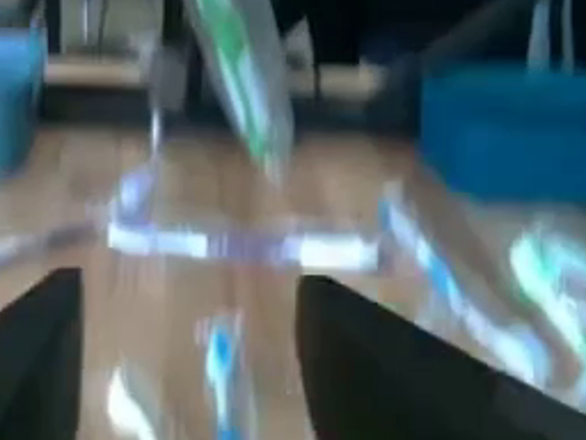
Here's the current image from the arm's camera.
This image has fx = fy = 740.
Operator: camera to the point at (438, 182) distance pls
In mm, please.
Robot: 636 mm
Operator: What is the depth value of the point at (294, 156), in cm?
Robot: 65.4 cm
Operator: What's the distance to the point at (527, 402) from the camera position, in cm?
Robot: 7.5 cm
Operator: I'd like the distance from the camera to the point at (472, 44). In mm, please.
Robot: 689 mm
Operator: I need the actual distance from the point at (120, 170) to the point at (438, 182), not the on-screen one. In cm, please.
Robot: 25.6 cm
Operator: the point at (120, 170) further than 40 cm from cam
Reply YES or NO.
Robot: YES
